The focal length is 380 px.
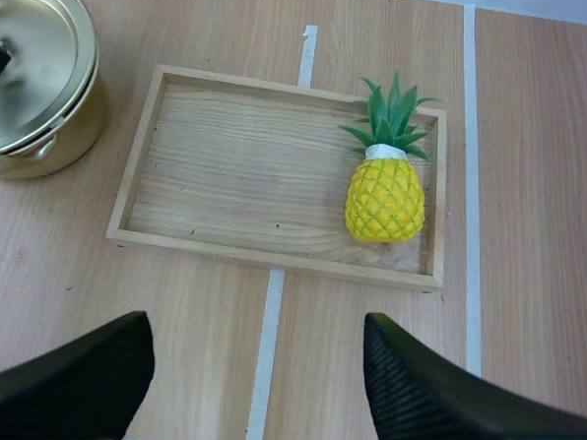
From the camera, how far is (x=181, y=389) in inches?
11.14

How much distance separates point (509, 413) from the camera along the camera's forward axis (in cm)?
5.8

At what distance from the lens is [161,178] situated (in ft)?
1.054

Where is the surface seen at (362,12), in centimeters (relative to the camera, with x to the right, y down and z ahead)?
(7.2, -21.5, 39.4)

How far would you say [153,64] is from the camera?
0.363 metres

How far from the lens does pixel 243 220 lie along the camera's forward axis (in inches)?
12.39

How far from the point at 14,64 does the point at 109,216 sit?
12.4 cm

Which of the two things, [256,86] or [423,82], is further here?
[423,82]

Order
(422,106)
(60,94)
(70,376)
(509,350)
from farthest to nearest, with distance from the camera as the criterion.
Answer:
(422,106)
(509,350)
(60,94)
(70,376)

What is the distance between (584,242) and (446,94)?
186mm

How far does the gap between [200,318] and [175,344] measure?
0.026m

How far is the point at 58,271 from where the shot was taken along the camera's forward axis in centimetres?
30.3

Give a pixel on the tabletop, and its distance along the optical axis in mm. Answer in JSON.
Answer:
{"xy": [62, 271], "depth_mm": 303}

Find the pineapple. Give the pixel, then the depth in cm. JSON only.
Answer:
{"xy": [385, 198], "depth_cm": 26.6}

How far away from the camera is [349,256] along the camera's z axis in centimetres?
31.1

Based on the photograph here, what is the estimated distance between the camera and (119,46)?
1.204ft

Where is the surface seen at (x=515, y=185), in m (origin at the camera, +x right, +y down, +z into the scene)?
(0.205, -0.032, 0.346)

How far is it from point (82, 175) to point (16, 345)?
14.1cm

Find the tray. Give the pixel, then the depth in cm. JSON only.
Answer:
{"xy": [229, 173], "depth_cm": 32.6}

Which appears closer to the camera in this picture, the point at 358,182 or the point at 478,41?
the point at 358,182
